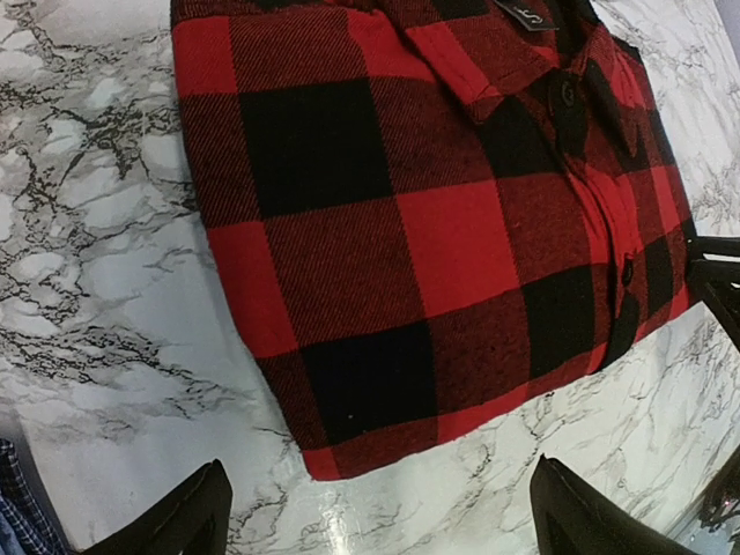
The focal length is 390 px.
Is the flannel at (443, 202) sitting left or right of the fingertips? right
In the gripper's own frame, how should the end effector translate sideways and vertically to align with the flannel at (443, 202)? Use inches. right by 0.8 inches, up by 2.4 inches
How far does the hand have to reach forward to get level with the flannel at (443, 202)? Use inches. ~2.1 inches
